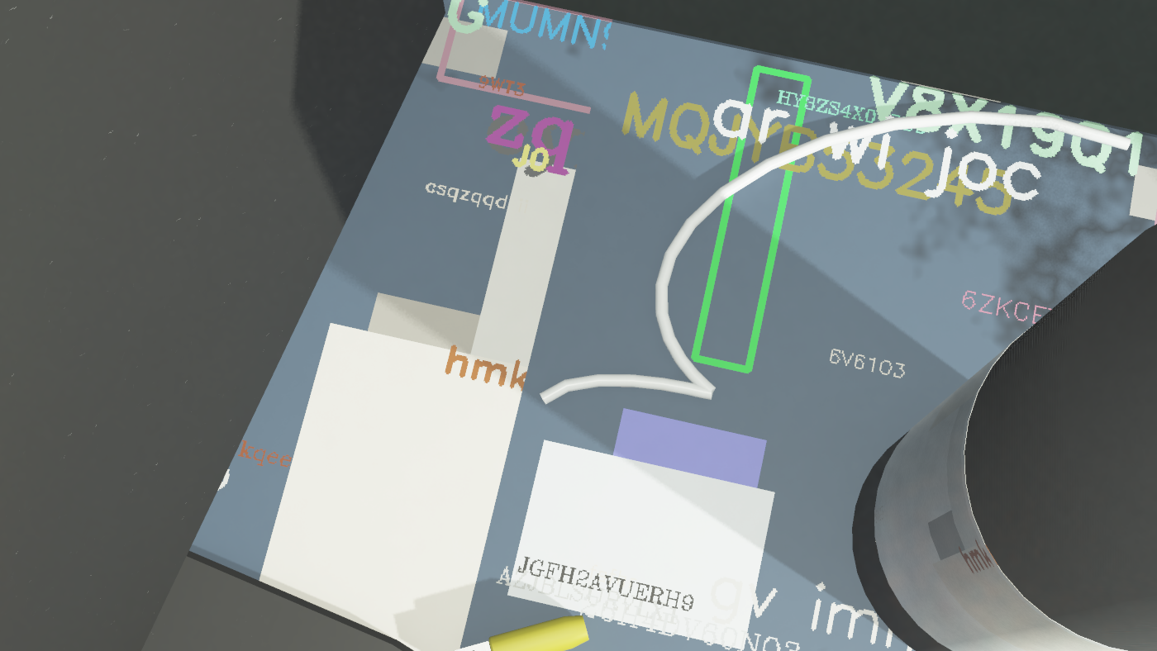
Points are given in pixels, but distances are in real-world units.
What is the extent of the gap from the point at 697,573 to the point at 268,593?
144 millimetres

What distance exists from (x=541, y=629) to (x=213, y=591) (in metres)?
0.110

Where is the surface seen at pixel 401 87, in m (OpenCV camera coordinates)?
(-0.054, -0.072, 0.467)

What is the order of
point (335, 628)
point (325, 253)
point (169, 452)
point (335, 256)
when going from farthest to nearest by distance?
point (335, 256) > point (335, 628) > point (325, 253) > point (169, 452)

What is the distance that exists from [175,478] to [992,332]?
11.46 inches

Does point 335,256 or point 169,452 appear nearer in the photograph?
point 169,452

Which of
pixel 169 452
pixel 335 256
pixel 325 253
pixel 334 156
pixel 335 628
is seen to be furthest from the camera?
pixel 335 256

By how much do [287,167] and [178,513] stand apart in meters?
0.100

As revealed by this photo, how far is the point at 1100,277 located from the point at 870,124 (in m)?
0.261

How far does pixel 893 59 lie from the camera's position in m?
1.089

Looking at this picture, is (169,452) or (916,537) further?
(916,537)

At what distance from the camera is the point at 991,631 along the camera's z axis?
1.375 ft

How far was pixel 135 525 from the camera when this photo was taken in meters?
0.386

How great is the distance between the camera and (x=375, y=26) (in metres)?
0.417

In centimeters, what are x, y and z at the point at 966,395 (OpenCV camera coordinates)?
(10.0, 1.8, 39.9)

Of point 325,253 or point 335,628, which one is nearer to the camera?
point 325,253

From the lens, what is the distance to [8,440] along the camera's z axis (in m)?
0.294

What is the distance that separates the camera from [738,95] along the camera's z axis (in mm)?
567

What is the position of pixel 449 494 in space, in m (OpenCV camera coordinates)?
(-0.044, 0.058, 0.530)

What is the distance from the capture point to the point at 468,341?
54.3cm

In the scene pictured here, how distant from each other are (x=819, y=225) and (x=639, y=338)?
0.254ft

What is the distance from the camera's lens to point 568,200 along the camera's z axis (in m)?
0.556

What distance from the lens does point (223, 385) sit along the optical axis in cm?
41.1
